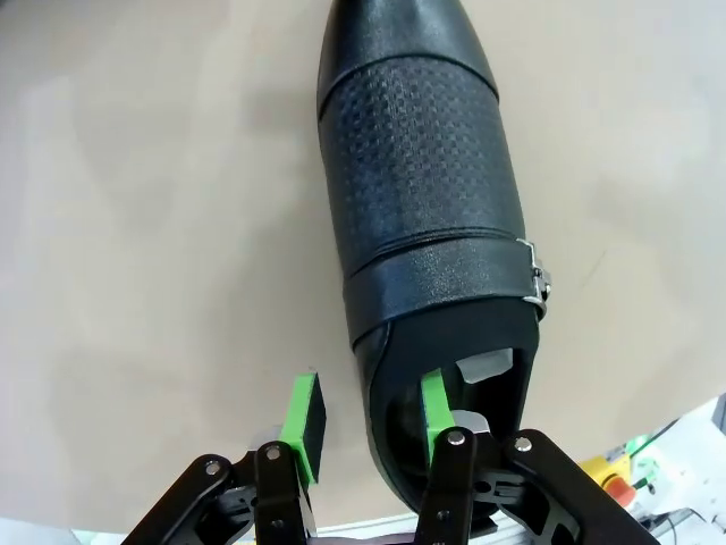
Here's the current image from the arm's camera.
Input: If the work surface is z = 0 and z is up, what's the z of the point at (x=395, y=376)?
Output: ~0.096m
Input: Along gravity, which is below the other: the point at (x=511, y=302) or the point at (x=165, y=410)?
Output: The point at (x=165, y=410)
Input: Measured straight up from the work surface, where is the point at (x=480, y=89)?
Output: ~0.053m
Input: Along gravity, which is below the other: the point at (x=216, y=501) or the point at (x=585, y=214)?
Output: The point at (x=585, y=214)
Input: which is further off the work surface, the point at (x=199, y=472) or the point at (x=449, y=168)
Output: The point at (x=199, y=472)
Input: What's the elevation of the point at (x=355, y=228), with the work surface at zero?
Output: ~0.068m
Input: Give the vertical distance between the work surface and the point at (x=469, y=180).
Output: ~0.074m
